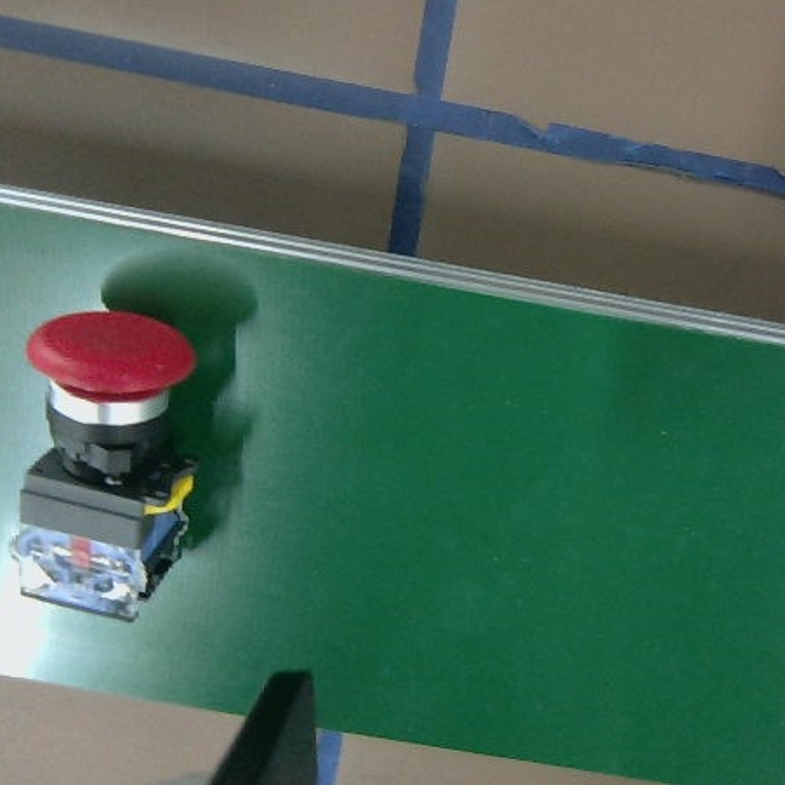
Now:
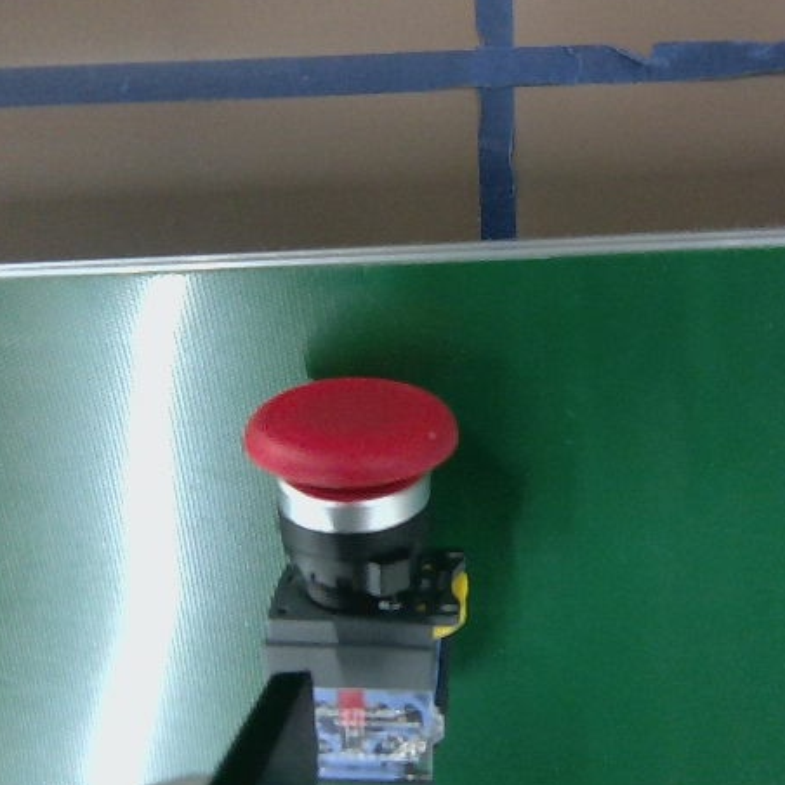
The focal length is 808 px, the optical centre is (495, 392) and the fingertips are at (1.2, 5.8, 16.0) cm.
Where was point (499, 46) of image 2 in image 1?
[429, 96]
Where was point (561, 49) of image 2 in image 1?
[477, 110]
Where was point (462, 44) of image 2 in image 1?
[401, 88]
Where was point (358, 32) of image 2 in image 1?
[320, 61]
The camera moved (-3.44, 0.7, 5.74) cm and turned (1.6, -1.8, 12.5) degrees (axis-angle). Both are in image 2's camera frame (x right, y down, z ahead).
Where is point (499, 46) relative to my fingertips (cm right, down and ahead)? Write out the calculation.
In image 1: (429, 96)
Lens distortion: small
Corrected for the turn = (429, 96) rotated by (-1.6, 1.8, -12.5) degrees = (396, 140)
Parallax in x = 396 - 499 = -103 px
Pixels from centre = 396 - 495 = -99 px
Depth = (focal length · move right - pixels from centre · move ahead) / parallax = (808 · (-3.44) - (-99) · 5.74) / (-103) = (-2779.52 - (-568.26)) / (-103) = -2211.26 / (-103) = 21.5 cm
Right of the camera = (x - centre x) · depth / focal length = (499 - 495) · 21.5 / 808 = 0.1 cm
Down from the camera = (y - centre y) · depth / focal length = (46 - 392) · 21.5 / 808 = -9.2 cm
Offset = (right, down, depth) - fingertips = (0.1, -9.2, 21.5) - (1.2, 5.8, 16.0) = (-1.1, -15.0, 5.5) cm
Is that point where the fingertips would close? no
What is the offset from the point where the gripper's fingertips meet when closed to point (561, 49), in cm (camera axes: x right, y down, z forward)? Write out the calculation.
In image 1: (477, 110)
Lens distortion: small
Corrected for the turn = (477, 110) rotated by (-1.6, 1.8, -12.5) degrees = (445, 143)
Parallax in x = 445 - 561 = -116 px
Pixels from centre = 445 - 495 = -50 px
Depth = (focal length · move right - pixels from centre · move ahead) / parallax = (808 · (-3.44) - (-50) · 5.74) / (-116) = (-2779.52 - (-287)) / (-116) = -2492.52 / (-116) = 21.5 cm
Right of the camera = (x - centre x) · depth / focal length = (561 - 495) · 21.5 / 808 = 1.8 cm
Down from the camera = (y - centre y) · depth / focal length = (49 - 392) · 21.5 / 808 = -9.1 cm
Offset = (right, down, depth) - fingertips = (1.8, -9.1, 21.5) - (1.2, 5.8, 16.0) = (0.6, -14.9, 5.5) cm
Is that point where the fingertips would close? no
